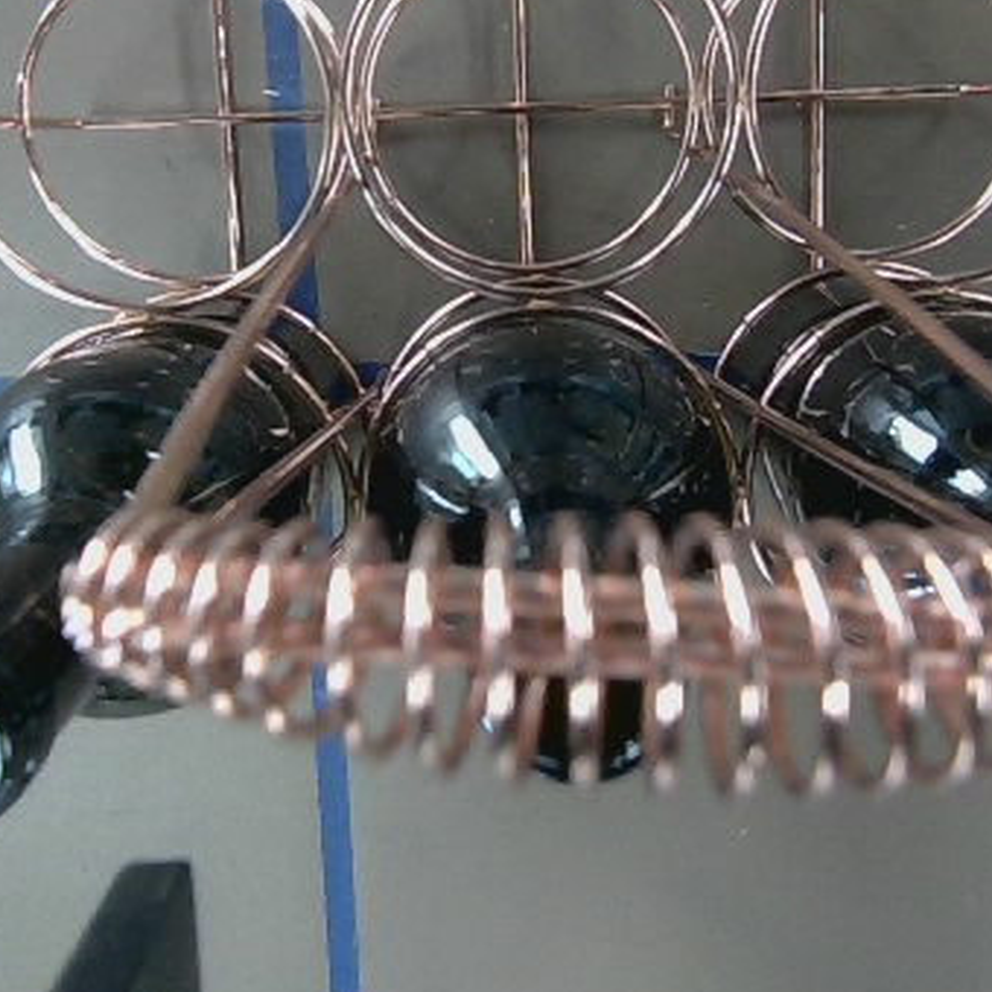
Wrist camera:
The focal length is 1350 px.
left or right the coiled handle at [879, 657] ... Right
